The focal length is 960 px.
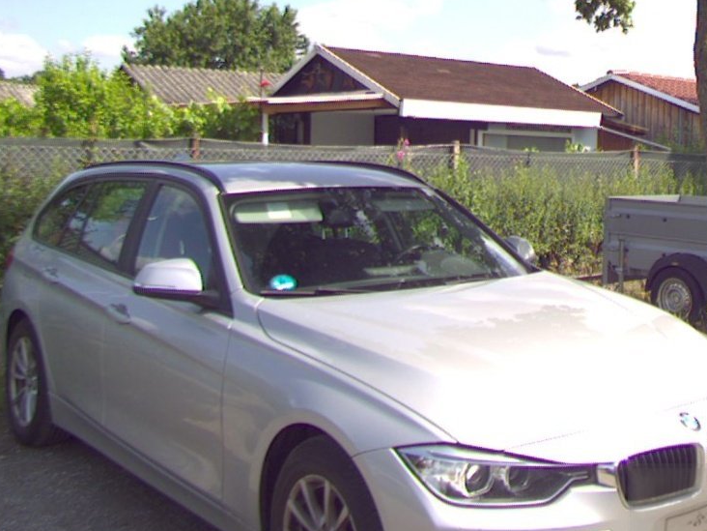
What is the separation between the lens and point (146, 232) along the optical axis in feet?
16.6

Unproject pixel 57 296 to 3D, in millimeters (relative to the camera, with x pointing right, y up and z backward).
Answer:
(-1400, -127, -4983)

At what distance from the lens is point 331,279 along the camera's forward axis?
5014mm

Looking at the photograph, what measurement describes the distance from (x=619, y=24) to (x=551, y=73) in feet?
26.5

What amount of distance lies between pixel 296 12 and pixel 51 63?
40.7m

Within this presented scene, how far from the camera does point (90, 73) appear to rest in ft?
38.5

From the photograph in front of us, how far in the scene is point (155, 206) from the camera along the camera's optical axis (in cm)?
449

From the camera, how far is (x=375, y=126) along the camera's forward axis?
16370mm

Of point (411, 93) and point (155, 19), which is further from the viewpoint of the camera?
point (155, 19)

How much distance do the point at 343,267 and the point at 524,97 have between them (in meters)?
10.3

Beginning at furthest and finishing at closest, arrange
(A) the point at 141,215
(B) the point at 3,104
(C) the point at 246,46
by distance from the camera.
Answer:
(C) the point at 246,46 > (B) the point at 3,104 > (A) the point at 141,215

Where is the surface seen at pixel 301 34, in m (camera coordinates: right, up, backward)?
(-2.68, 12.02, -51.95)

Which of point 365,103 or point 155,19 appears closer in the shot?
point 365,103

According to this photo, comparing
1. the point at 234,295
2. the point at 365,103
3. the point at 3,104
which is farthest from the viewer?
the point at 365,103

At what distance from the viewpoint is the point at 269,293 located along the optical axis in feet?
18.8

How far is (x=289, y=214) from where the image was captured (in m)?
4.20

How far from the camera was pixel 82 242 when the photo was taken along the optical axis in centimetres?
506

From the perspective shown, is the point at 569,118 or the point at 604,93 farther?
the point at 604,93

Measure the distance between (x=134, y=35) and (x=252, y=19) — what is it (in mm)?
6193

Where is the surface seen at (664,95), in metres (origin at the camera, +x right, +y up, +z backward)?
(5.74, 2.99, -16.91)

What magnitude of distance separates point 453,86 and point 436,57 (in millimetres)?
1667

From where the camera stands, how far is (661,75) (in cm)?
1860

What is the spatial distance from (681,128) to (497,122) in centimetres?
479
